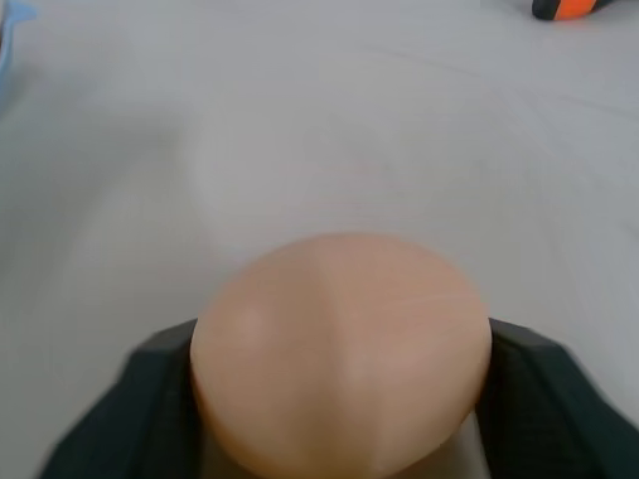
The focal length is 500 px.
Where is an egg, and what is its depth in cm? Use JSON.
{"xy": [339, 353], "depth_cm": 7.1}
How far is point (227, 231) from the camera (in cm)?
13.9
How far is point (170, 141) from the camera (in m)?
0.162
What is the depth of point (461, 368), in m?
0.077
